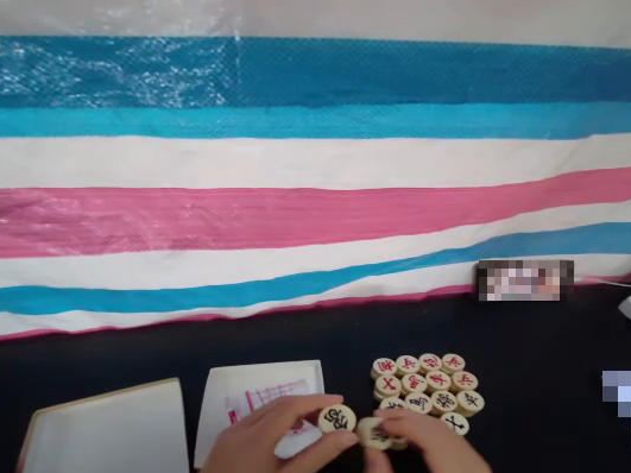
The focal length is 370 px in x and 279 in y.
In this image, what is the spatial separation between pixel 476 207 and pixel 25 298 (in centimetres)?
45.5

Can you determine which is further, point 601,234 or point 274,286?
point 601,234

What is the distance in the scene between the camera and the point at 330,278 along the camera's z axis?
41.3cm

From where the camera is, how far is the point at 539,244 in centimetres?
49.7

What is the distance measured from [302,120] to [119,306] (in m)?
0.310

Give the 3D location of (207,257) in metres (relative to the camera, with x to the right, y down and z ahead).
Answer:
(-0.096, 0.026, 0.346)

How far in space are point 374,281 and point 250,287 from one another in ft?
0.617

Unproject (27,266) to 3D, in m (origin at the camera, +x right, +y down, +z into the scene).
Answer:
(-0.241, 0.035, 0.335)

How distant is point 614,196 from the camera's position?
0.421 m

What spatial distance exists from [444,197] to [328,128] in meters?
0.141

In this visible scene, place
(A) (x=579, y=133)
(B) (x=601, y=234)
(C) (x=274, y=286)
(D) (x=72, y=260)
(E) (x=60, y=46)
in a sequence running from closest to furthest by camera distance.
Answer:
(E) (x=60, y=46) → (A) (x=579, y=133) → (D) (x=72, y=260) → (C) (x=274, y=286) → (B) (x=601, y=234)

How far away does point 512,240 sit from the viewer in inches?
18.84

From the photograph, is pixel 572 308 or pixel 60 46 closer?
pixel 60 46

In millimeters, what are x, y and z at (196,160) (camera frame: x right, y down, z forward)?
(-89, -75, 298)

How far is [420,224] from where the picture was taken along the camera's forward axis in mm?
362

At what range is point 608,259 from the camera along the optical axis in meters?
0.539

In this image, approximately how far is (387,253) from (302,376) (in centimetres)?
20.0

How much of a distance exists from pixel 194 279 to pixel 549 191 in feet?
1.231

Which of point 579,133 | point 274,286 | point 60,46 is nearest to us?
point 60,46

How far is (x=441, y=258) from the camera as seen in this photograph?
0.469 m

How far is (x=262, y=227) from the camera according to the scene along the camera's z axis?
1.118 feet

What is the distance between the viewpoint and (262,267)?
367 millimetres

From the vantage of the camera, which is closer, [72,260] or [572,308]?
[72,260]
